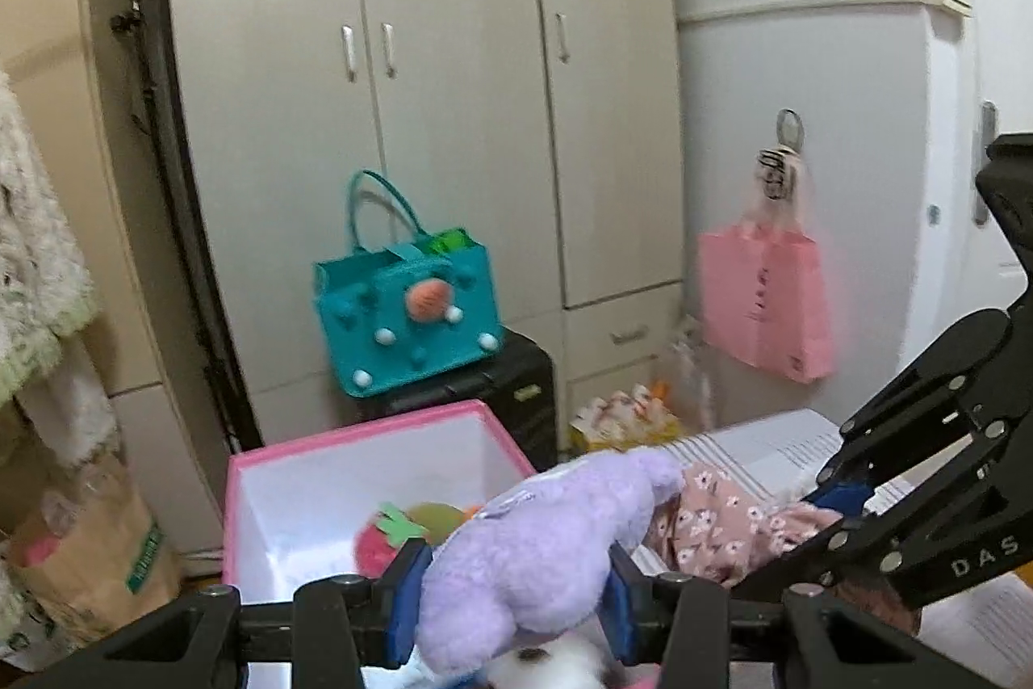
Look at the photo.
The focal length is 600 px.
**If the robot kept only the left half of the image, would the pink bag @ x=761, y=270 still be visible?**
no

**Does moving the pink bag @ x=761, y=270 to the image centre require increasing its x-coordinate?**
no

